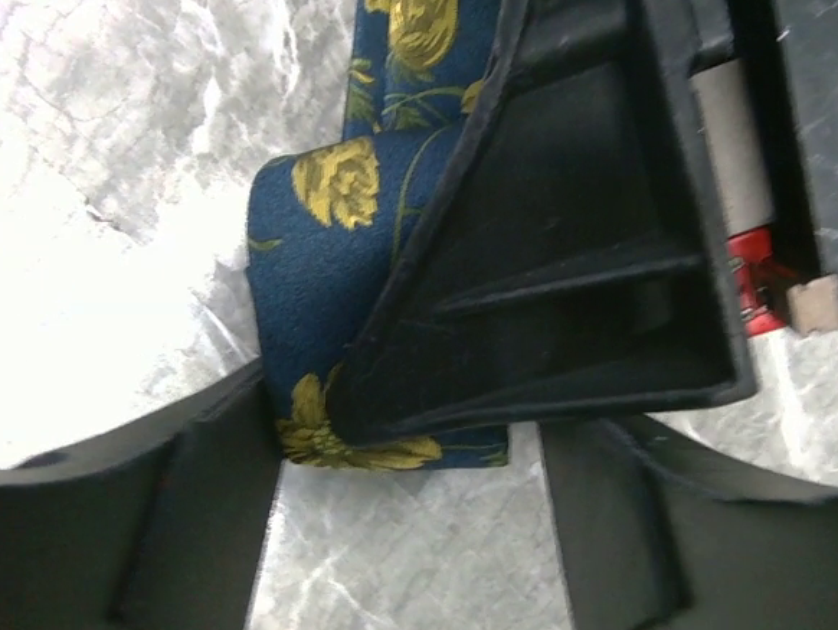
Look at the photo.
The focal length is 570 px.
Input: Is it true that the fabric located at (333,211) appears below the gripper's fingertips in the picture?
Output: no
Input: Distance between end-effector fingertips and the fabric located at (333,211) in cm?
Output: 5.2 cm
